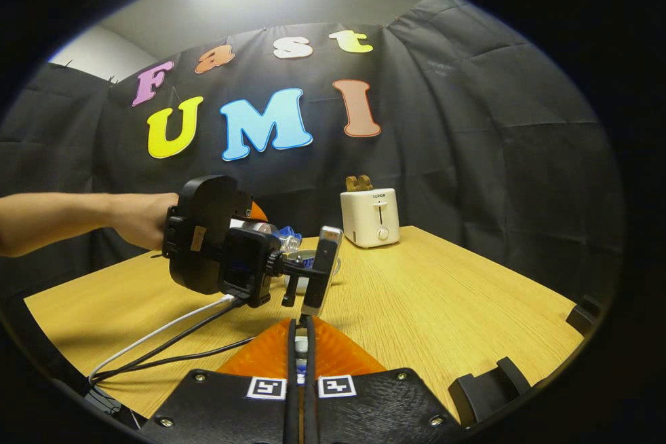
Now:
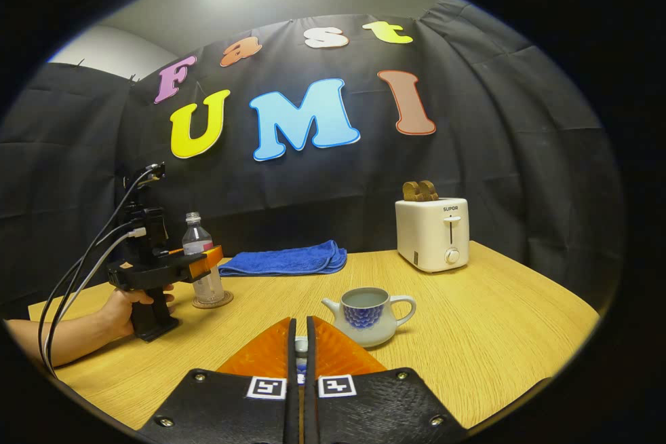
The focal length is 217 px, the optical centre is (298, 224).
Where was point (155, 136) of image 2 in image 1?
[132, 137]
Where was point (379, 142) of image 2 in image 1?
[330, 143]
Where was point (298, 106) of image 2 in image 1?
[261, 113]
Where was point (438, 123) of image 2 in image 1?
[383, 125]
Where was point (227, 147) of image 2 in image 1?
[199, 148]
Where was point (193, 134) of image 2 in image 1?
[169, 137]
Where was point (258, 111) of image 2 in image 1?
[227, 116]
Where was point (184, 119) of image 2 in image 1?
[160, 122]
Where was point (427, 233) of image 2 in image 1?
[361, 216]
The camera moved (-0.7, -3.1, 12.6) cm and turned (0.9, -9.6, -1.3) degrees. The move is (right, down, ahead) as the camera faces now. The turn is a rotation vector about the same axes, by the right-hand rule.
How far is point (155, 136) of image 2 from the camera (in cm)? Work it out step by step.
Same point in image 1: (132, 137)
Lens distortion: too large to triangulate
Estimated depth ~ 75.5 cm
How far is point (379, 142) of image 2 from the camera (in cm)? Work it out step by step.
Same point in image 1: (330, 143)
Lens distortion: too large to triangulate
Estimated depth ~ 59.4 cm
